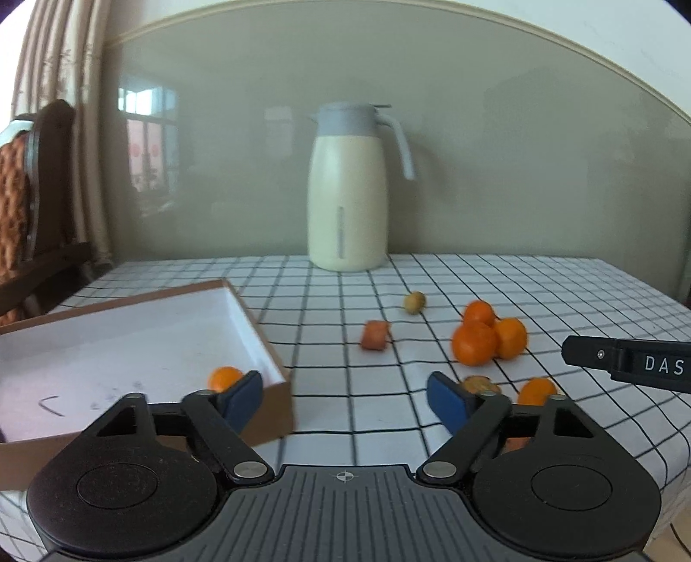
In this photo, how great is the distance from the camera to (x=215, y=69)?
48.2 cm

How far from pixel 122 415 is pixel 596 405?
0.313 metres

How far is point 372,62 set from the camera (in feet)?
1.628

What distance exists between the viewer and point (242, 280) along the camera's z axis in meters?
0.478

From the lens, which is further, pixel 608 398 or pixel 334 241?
pixel 334 241

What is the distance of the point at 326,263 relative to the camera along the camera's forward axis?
0.507 metres

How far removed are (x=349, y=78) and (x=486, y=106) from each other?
282 millimetres

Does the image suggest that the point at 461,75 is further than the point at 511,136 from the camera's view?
No

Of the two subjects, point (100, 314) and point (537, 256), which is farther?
point (537, 256)

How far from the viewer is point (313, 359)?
0.946 ft

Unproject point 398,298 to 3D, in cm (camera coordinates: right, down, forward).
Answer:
(6.9, -0.1, 41.6)

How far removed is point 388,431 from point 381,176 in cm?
39.0

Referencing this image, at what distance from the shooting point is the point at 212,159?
553 millimetres

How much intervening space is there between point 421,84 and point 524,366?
1.773ft

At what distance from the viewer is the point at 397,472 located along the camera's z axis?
6.1cm

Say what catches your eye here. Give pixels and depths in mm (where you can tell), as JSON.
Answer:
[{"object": "reddish fruit", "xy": [375, 335], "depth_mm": 293}, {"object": "small brown-green fruit", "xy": [415, 302], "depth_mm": 363}, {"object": "wooden chair", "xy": [39, 195]}, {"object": "brown fruit", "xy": [482, 384]}, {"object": "cream thermos jug", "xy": [348, 195], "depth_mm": 460}, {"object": "shallow cardboard box", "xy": [268, 346], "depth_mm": 228}]

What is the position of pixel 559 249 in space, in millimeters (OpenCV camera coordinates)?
(509, -118, 642)

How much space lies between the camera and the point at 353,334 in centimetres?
33.2
